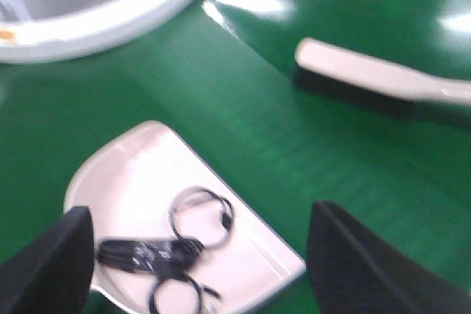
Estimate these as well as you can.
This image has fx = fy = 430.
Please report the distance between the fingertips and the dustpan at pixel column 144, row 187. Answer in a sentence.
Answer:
The straight-line distance between the gripper tips and the dustpan at pixel column 144, row 187 is 36.2 cm.
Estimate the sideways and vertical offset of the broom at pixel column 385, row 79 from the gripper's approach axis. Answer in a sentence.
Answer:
The sideways and vertical offset from the gripper's axis to the broom at pixel column 385, row 79 is 20.8 cm to the right and 5.5 cm down.
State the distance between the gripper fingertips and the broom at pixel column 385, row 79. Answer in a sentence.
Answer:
Measured at the fingertips, my distance to the broom at pixel column 385, row 79 is 41.0 cm.
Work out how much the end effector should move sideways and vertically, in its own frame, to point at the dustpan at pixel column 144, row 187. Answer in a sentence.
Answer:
In the tool frame, pointing the fingers straight at the dustpan at pixel column 144, row 187 calls for a shift of 5.7 cm to the left and 16.8 cm down.
